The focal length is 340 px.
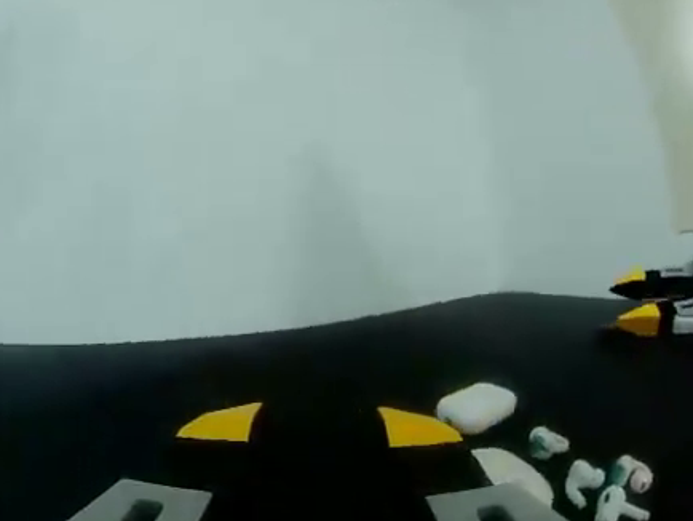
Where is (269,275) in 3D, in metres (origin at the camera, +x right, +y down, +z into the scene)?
(-0.128, 0.025, 0.551)

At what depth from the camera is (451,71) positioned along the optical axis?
2.621ft

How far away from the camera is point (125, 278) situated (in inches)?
16.64

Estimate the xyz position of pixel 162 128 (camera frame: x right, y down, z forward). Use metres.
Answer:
(-0.285, -0.205, 0.441)

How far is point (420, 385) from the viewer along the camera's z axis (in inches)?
11.58

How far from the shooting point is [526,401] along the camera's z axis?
235 mm

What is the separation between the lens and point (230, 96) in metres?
0.500

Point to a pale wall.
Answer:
(198, 133)

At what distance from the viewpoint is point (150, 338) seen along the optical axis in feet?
1.459

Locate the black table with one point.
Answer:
[39,403]

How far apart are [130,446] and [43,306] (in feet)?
1.167

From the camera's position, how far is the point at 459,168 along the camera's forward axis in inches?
31.88

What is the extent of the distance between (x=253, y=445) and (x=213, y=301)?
0.458 meters

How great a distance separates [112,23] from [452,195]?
32.38 inches

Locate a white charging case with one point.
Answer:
(476, 406)

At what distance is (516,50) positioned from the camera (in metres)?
0.754

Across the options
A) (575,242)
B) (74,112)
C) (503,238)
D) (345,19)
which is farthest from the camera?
(503,238)

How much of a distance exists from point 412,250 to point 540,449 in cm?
58.3

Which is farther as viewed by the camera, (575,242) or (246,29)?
(575,242)

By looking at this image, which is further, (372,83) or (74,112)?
(372,83)
